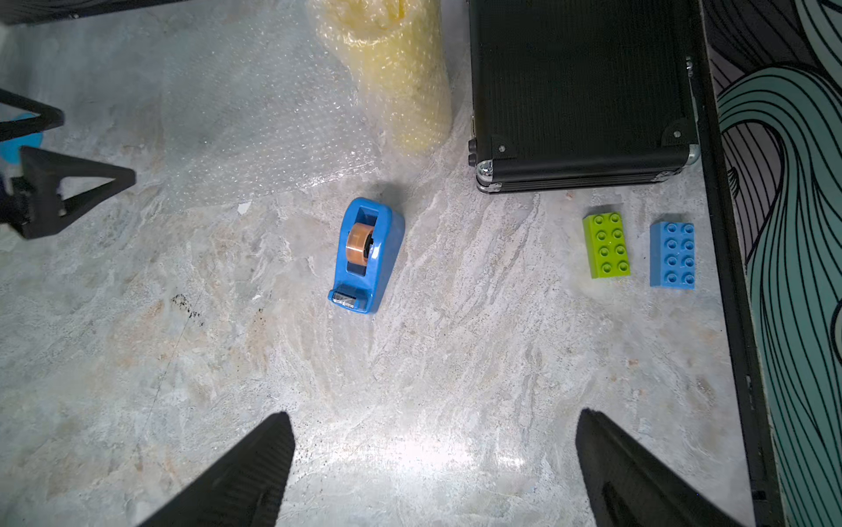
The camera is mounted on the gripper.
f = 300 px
Input: If my eyes are on the blue tape dispenser and I'm where the camera is, should I glance left or right to spot the blue brick at <672, 254>?
Output: right
Input: In a horizontally mirrored copy of this shot, the green brick at <605, 245> sits on which side of the blue tape dispenser, left or right?
Output: left
Input: A card covers exactly one half of the image, right or left. Which half must it be if the blue brick at <672, 254> is hidden?
Output: right
